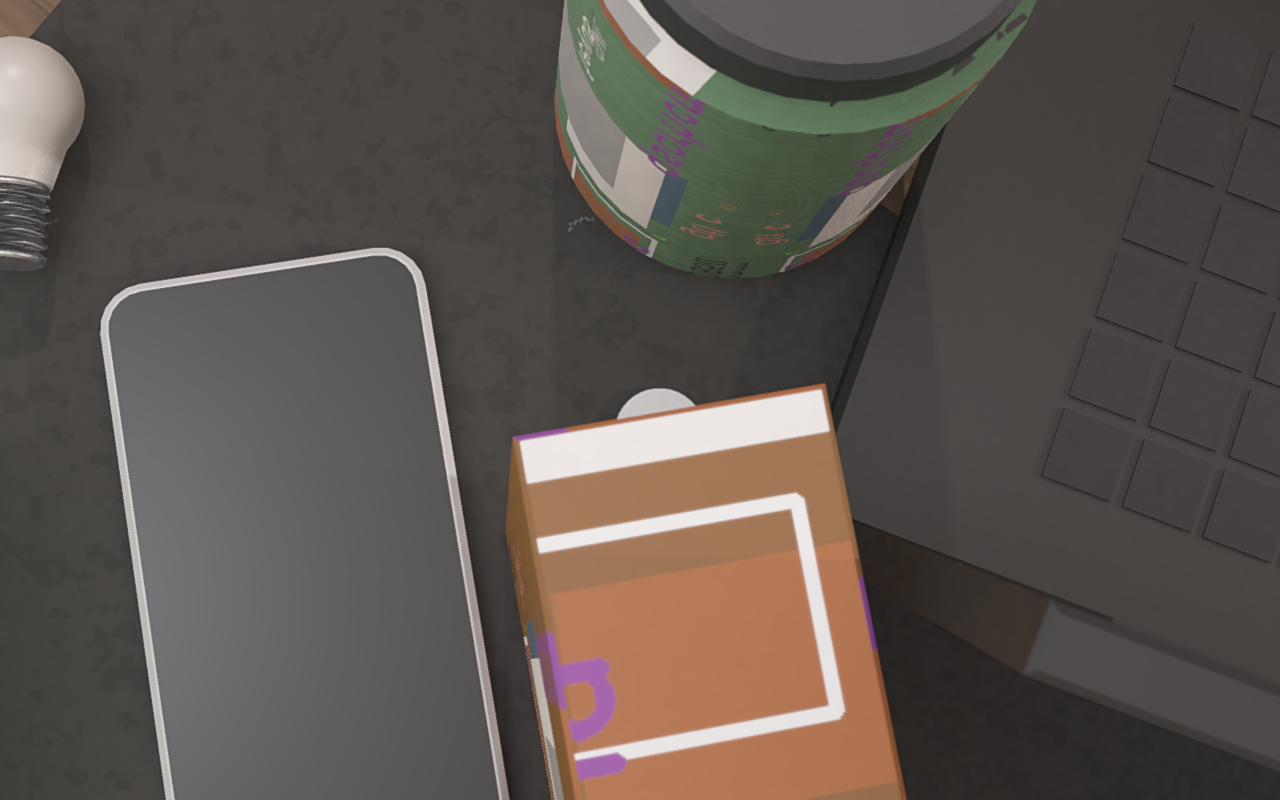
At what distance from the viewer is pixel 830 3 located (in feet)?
0.931

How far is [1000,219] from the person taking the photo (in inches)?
16.39

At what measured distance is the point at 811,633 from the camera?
0.763ft

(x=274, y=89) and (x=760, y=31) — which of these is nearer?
(x=760, y=31)

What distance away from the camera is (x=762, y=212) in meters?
0.355

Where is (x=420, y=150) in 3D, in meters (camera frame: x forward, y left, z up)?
(0.421, 0.049, 0.056)

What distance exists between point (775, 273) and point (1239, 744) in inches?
9.71

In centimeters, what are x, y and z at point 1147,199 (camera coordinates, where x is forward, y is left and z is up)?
(41.9, -11.4, 4.5)

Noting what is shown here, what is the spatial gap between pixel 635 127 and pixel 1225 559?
0.170 meters

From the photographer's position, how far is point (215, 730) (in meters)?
0.392

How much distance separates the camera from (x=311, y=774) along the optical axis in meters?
0.392

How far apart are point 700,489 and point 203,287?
202mm

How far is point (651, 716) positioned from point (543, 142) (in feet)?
0.714

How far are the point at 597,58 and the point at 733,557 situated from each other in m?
0.125

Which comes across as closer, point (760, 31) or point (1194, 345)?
point (760, 31)

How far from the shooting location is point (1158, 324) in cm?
41.5

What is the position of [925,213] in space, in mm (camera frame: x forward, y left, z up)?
(415, -63, 41)

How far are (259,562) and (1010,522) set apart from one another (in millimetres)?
162

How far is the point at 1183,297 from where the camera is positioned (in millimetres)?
417

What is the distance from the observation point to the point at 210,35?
42.1 centimetres
